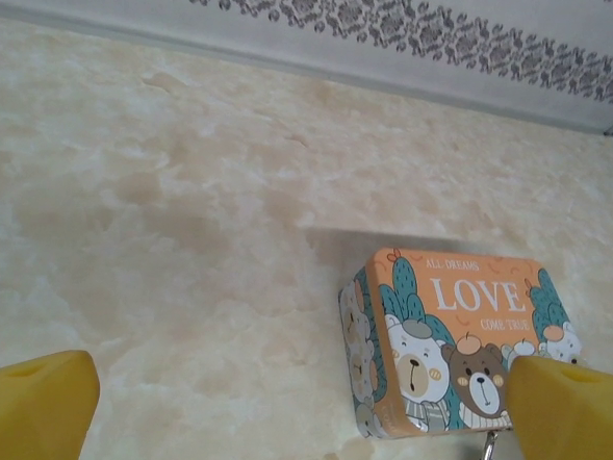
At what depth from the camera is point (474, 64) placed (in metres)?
0.594

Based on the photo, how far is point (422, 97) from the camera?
1.984 ft

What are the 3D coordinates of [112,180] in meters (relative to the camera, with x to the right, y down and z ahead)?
(-0.169, -0.043, 0.351)

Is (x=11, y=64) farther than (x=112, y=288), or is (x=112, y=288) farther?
(x=11, y=64)

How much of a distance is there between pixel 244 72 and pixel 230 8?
2.99 inches

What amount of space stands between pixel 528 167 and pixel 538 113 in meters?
0.178

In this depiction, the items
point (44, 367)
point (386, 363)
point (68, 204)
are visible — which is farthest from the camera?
point (68, 204)

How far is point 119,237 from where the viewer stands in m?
0.326

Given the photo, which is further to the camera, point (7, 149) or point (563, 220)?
point (563, 220)

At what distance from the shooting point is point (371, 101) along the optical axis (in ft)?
1.756

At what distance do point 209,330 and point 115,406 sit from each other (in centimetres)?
8.0

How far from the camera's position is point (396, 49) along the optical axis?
556mm

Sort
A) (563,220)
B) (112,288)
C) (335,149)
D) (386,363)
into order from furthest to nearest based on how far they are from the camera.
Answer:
(563,220) → (335,149) → (112,288) → (386,363)

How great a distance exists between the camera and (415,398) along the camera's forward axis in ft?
0.849

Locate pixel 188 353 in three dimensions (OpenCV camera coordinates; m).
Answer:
(-0.086, 0.090, 0.298)

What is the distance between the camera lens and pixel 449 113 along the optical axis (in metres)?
0.581

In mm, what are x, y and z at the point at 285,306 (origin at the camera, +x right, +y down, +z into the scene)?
(-17, 64, 343)

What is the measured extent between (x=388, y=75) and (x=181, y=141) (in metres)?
0.334

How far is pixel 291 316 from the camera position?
1.116 feet

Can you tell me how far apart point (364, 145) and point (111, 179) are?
0.279 meters

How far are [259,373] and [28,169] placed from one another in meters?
0.252

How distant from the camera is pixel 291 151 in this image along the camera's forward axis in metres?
0.441

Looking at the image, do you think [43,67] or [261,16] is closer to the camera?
[43,67]
